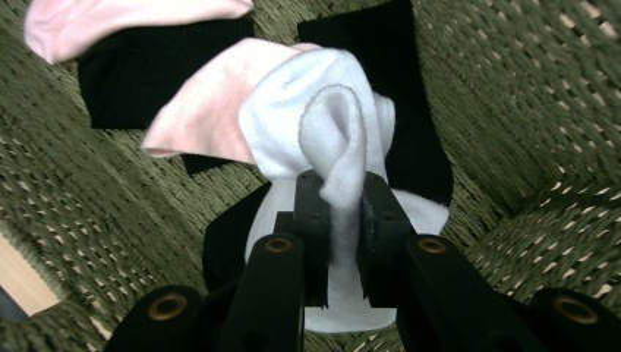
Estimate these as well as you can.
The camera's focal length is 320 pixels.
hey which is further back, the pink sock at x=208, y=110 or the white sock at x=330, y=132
pink sock
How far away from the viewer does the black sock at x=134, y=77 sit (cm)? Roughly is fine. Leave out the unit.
21
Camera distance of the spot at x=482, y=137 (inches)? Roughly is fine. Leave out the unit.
8
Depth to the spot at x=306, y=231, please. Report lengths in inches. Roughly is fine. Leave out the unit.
3
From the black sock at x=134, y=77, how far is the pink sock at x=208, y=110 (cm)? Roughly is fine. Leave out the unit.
7
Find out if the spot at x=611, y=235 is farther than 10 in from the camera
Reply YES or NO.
NO
